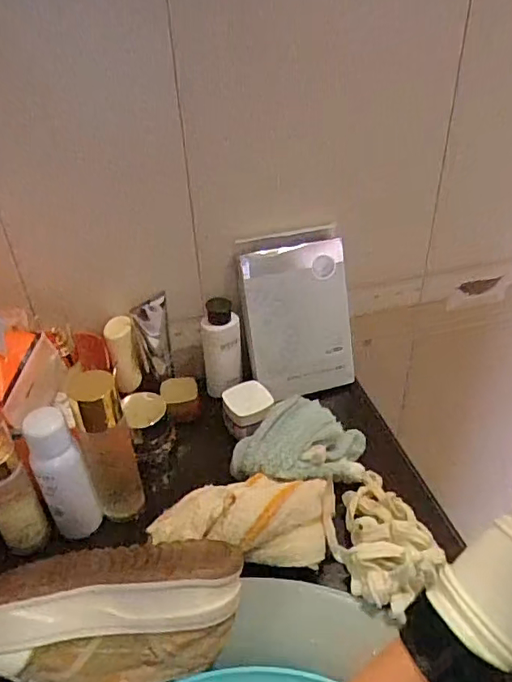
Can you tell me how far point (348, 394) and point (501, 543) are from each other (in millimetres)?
374

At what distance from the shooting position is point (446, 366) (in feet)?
2.738

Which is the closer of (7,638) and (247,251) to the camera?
(7,638)

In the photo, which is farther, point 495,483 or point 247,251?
point 495,483

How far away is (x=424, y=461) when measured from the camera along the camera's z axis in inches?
37.11

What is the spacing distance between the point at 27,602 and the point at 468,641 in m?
0.293

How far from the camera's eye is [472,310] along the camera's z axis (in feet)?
2.546

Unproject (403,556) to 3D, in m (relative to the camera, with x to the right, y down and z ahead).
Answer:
(0.120, 0.176, 0.436)

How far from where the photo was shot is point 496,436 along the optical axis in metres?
0.951

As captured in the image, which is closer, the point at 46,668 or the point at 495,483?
the point at 46,668

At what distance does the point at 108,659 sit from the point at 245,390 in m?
0.309

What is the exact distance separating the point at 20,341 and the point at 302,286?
31.4 cm

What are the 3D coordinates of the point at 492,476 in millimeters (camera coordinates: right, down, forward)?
(440, 253, 995)

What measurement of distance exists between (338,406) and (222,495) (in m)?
0.260

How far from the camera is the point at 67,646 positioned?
0.382 metres

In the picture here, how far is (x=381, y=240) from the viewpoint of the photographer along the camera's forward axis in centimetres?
64.6

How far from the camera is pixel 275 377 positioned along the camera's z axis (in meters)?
0.646

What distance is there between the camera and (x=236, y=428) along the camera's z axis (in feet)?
1.982

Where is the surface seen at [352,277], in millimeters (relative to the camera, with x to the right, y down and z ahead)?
(122, -81, 677)

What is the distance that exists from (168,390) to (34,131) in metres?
0.314

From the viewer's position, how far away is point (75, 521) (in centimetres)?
50.9

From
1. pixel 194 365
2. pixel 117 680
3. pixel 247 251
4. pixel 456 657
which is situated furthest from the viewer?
pixel 194 365

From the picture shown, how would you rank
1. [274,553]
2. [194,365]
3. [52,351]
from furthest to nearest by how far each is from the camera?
[194,365] > [52,351] > [274,553]
